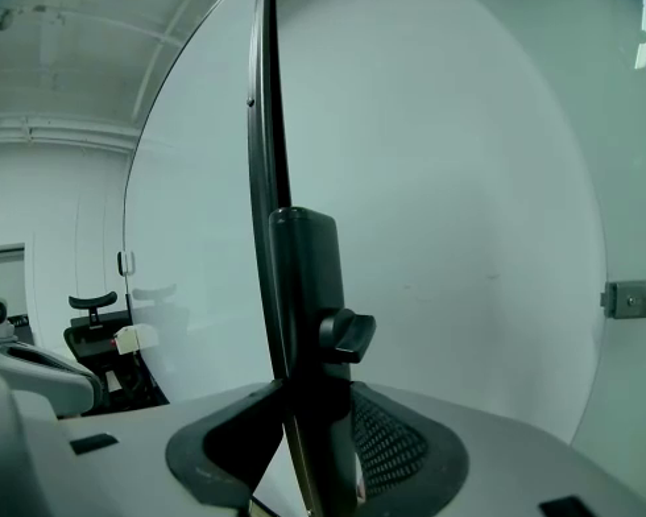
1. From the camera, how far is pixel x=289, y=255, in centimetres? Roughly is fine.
Pixel x=289, y=255 sits about 9 centimetres away.
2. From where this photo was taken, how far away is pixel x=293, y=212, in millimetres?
Around 86 millimetres.
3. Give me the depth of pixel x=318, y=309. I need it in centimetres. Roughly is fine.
Its depth is about 9 centimetres.
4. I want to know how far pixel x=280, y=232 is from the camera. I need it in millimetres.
Looks like 87 millimetres.
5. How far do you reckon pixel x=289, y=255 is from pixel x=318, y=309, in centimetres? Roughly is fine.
That's roughly 3 centimetres.
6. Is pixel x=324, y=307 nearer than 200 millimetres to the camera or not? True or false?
True.
